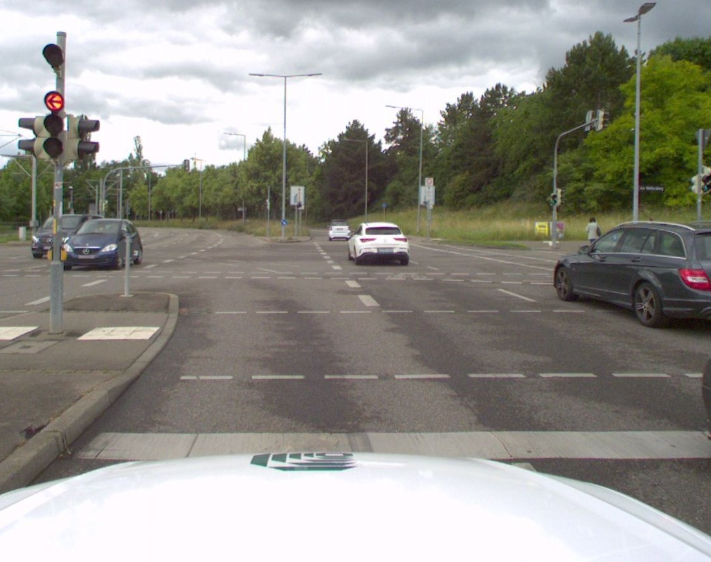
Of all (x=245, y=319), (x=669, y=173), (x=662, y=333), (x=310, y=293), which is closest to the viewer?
(x=662, y=333)

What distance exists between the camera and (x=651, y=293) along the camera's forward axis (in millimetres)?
9110

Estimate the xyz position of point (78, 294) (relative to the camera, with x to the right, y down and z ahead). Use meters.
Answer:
(-5.55, 0.27, 12.04)

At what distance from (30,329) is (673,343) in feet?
26.7

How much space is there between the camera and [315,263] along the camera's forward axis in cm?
2170

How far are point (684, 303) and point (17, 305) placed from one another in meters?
10.3

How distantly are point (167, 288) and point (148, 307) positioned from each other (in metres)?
3.14

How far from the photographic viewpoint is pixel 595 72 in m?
51.3

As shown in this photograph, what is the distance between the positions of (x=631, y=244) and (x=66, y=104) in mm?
8242

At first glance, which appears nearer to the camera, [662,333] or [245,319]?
[662,333]

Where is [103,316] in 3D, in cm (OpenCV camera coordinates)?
(-386, 53, 926)

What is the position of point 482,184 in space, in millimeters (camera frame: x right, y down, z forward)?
(14088, -11056, 72728)

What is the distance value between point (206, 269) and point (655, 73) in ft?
142

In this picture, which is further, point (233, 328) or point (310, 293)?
point (310, 293)

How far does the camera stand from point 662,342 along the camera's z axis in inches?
314

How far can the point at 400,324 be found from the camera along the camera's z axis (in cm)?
906

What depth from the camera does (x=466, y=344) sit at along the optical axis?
25.4ft

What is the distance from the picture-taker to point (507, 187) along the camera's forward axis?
6895cm

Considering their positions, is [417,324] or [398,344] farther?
[417,324]

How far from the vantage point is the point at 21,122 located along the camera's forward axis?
7456 mm

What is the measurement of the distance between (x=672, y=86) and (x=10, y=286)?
49419 millimetres

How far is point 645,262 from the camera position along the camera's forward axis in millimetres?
9226

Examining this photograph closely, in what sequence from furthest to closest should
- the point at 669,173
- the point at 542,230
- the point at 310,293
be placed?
the point at 669,173
the point at 542,230
the point at 310,293
